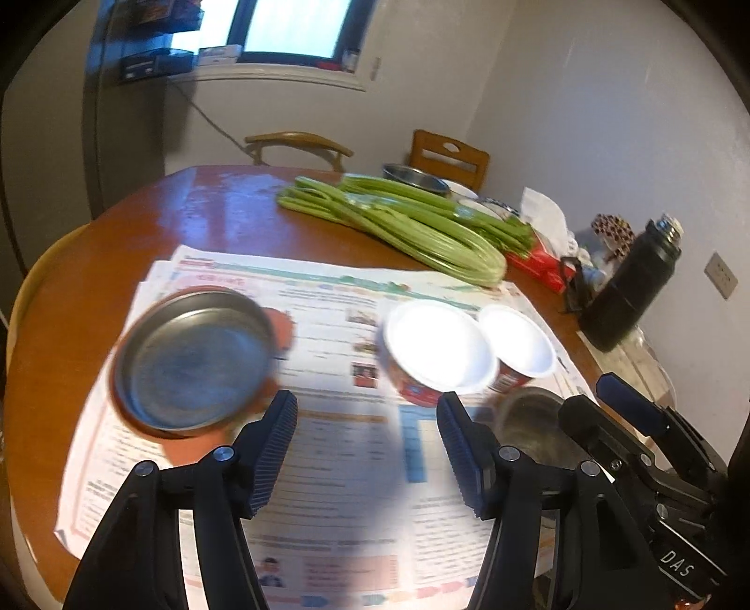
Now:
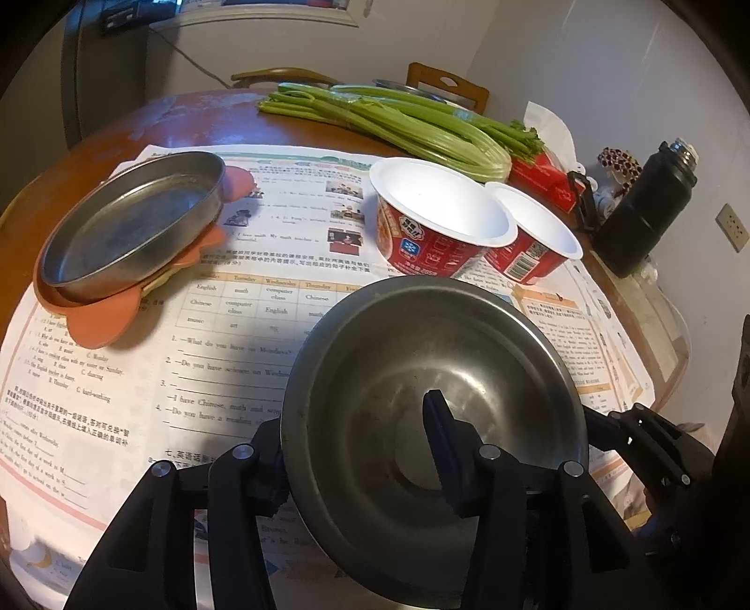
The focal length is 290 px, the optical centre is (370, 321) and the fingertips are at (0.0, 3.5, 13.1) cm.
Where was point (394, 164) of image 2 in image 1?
[402, 313]
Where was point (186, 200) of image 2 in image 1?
[240, 344]
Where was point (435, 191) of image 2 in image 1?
[433, 337]
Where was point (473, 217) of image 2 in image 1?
[462, 361]
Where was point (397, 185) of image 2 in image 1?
[403, 340]
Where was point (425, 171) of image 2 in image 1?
[427, 314]
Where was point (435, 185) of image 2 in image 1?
[434, 330]
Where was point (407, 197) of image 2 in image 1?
[410, 355]
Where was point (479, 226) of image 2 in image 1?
[466, 372]
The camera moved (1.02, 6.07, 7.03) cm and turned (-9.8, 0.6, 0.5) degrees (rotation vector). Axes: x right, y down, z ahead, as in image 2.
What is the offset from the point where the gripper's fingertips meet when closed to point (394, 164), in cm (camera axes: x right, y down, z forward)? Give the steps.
Match in image 1: (402, 313)
Lens distortion: too large to triangulate
Depth by eye ≈ 18.9 cm
Right of the camera ≈ 1.8 cm
Down from the camera ≈ -11.4 cm
Offset = (right, down, depth) - fingertips = (1.8, -11.4, 18.9) - (0.0, 3.5, 13.1) = (1.8, -14.9, 5.8) cm
Between the fingers? no
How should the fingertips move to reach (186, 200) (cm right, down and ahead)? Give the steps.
Match in image 1: (240, 344)
Lens distortion: too large to triangulate
Depth by eye ≈ 15.0 cm
Right of the camera ≈ -12.0 cm
Down from the camera ≈ -7.9 cm
Offset = (right, down, depth) - fingertips = (-12.0, -7.9, 15.0) - (0.0, 3.5, 13.1) = (-12.0, -11.4, 1.9) cm
Between the fingers? no
